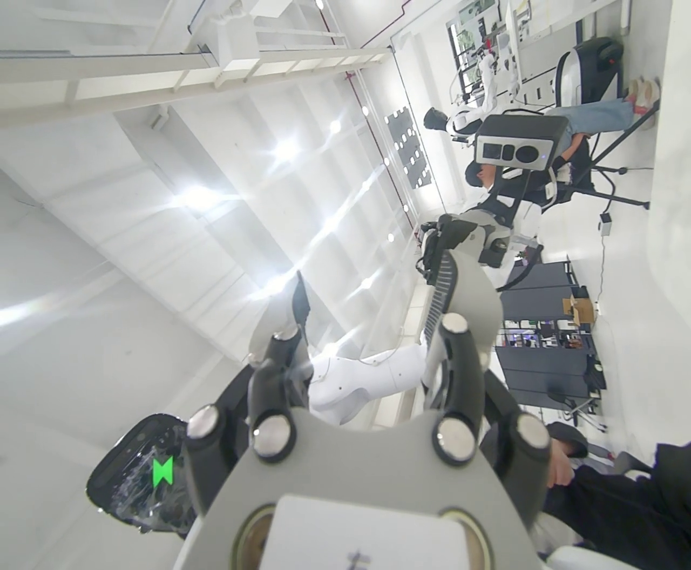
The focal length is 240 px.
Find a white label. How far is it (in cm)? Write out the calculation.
Position in the image: (313, 533)
Edge pixels: (270, 532), (463, 532)
Apparent size = 463 - 270 = 193 px
Real size ≈ 3.7 cm
Depth = focal length * real size / apparent size = 240 * 3.7 / 193 = 4.6 cm
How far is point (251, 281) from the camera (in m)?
5.005
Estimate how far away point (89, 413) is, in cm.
325.5
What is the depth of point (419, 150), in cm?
693.5
